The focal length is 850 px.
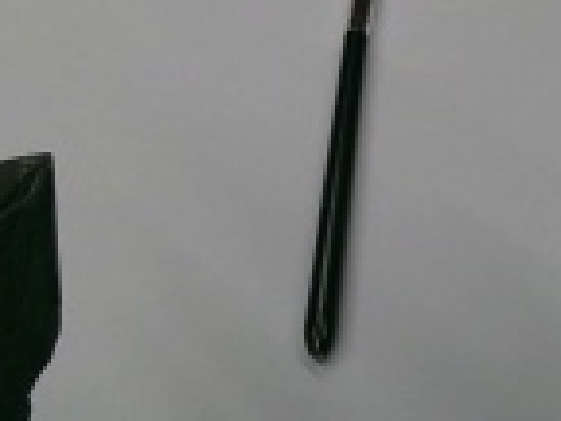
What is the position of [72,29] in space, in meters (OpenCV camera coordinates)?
(-0.064, -0.056, 0.255)

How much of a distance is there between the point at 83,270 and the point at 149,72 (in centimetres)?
6.8

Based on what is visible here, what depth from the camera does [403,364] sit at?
0.591ft

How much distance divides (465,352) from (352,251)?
35 millimetres

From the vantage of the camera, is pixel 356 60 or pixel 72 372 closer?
pixel 72 372

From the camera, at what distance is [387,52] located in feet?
0.783

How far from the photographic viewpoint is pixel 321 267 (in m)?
0.195

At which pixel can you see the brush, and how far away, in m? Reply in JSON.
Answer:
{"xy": [340, 161], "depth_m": 0.214}

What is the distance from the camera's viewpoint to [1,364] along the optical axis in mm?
82

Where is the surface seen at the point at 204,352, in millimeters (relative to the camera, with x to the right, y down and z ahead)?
(-16, 30, 185)

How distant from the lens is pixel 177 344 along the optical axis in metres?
0.187

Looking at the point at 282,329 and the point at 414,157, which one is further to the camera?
the point at 414,157

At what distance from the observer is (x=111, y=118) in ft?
0.755

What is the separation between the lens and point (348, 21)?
246mm

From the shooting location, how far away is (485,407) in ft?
0.567

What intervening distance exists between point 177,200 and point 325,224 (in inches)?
1.49

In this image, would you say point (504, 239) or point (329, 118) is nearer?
point (504, 239)

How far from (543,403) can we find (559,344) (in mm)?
14
